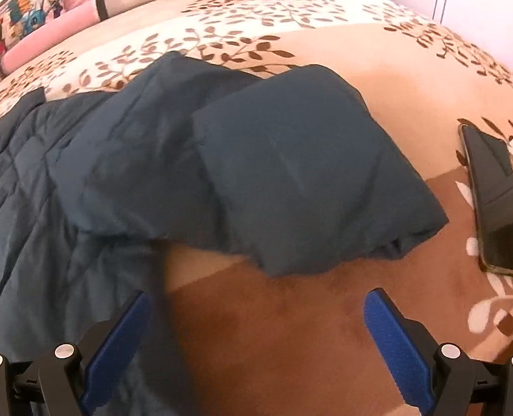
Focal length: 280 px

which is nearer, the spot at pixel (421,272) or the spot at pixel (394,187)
the spot at pixel (394,187)

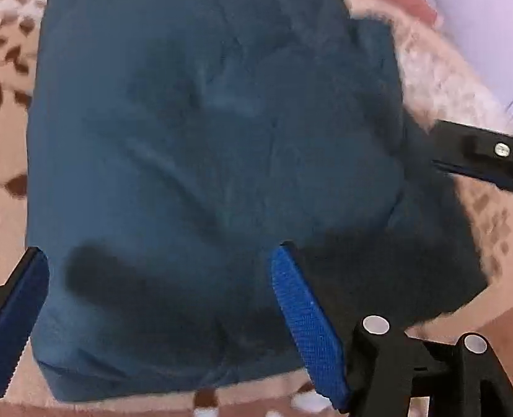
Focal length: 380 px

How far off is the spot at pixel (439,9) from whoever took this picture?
1747 mm

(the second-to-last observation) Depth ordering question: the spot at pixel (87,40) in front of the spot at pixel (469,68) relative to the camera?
no

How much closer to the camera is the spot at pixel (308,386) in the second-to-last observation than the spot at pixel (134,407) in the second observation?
36 mm

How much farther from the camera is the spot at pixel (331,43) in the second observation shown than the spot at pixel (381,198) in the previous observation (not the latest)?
66 mm

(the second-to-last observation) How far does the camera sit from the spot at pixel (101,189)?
167 mm

